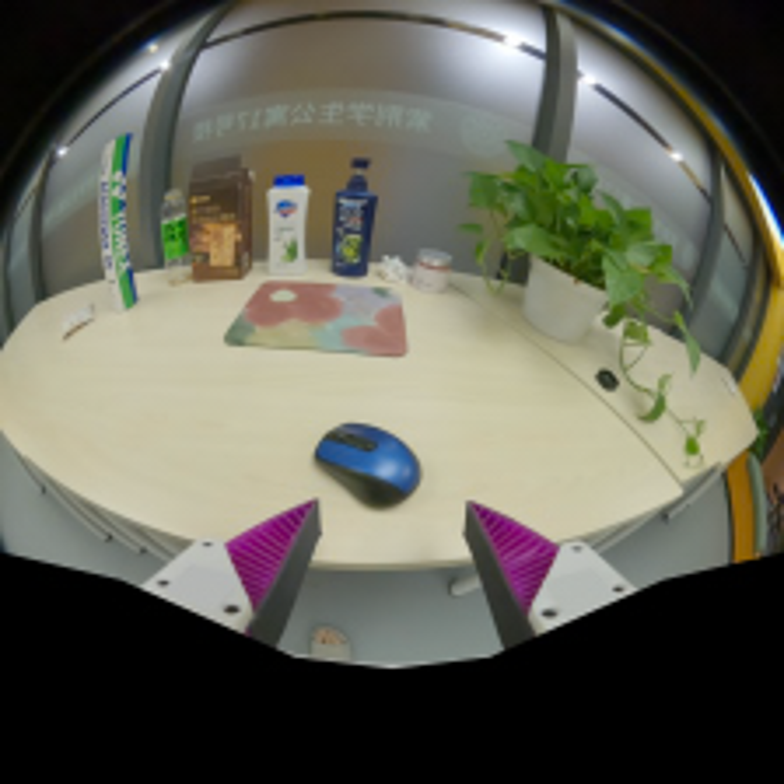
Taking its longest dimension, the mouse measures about eight centimetres.
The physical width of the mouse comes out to six centimetres.
